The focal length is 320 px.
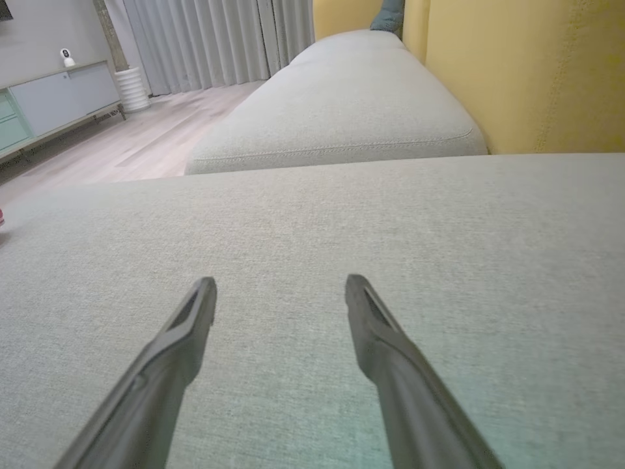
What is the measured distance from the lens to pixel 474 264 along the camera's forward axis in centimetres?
20.4

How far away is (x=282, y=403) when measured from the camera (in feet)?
0.47

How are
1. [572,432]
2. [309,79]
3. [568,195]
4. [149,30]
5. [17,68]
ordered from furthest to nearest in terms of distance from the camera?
[149,30] → [17,68] → [309,79] → [568,195] → [572,432]

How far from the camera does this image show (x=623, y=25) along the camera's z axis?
0.38 metres

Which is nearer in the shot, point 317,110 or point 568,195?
point 568,195

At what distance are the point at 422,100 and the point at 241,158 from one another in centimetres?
36.2

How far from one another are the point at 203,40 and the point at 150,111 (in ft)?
3.39

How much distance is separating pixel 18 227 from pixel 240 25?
366.8 centimetres

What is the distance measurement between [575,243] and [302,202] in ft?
0.64

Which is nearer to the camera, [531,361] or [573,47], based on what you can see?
[531,361]

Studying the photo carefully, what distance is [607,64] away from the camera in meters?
0.41

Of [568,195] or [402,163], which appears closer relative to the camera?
[568,195]

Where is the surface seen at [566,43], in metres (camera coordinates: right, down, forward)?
(0.303, -0.228, 0.419)

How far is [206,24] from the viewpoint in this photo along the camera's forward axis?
334.4cm

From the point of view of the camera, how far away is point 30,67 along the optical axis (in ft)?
7.25

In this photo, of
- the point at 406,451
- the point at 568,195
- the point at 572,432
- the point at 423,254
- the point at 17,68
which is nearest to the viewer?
the point at 406,451

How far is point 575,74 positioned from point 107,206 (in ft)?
1.93

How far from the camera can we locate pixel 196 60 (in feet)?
11.62

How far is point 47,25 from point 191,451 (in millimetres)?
3478

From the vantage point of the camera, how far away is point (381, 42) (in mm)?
1574

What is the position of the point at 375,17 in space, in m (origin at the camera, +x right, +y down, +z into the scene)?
(0.397, -1.389, 2.200)

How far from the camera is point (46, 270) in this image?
253mm

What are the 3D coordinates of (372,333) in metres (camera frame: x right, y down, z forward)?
(0.015, 0.026, 0.084)
